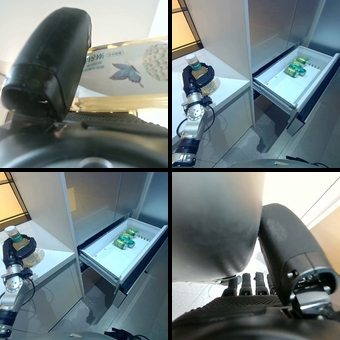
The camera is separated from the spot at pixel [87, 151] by four centimetres.
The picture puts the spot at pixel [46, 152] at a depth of four centimetres.
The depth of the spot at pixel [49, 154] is four centimetres.
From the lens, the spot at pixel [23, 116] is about five centimetres away.
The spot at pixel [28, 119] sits five centimetres from the camera.
